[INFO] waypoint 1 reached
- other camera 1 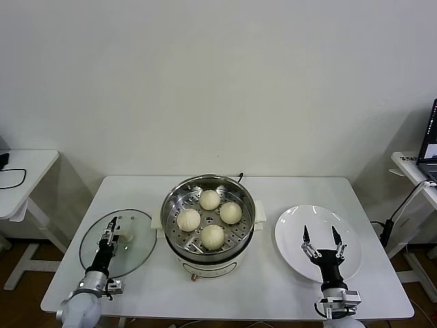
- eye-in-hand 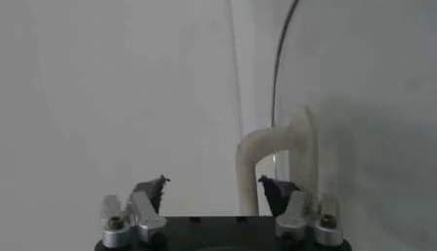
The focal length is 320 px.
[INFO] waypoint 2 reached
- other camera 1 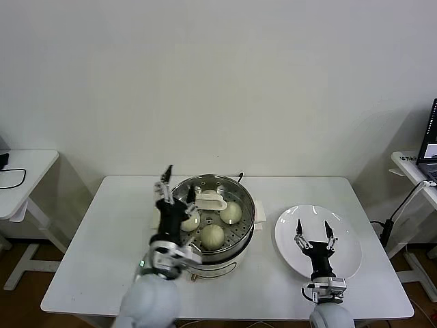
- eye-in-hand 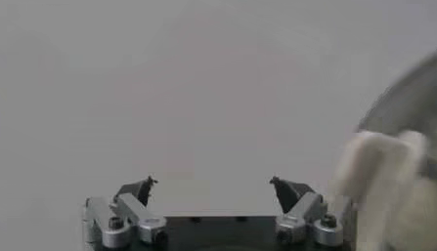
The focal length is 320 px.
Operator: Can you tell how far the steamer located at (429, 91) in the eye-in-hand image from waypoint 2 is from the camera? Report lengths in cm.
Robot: roughly 30.7 centimeters
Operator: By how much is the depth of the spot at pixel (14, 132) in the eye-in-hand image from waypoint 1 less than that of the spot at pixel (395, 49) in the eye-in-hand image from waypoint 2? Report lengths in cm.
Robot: 7.5 centimeters
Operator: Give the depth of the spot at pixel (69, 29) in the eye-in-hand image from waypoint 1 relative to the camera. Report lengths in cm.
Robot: roughly 47.8 centimeters
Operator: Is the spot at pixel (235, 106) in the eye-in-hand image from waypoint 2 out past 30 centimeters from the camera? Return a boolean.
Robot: true
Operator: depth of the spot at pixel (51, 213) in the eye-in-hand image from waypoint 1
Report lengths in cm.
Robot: roughly 51.3 centimeters
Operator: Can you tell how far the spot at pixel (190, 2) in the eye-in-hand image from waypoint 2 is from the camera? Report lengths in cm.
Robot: roughly 53.7 centimeters
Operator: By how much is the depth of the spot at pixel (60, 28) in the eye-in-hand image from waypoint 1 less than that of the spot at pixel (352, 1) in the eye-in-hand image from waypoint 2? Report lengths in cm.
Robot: 7.6 centimeters
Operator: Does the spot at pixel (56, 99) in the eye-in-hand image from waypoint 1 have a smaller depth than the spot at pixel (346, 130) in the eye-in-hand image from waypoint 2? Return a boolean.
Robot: true
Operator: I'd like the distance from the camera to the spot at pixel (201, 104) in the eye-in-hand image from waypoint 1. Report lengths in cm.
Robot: roughly 54.1 centimeters
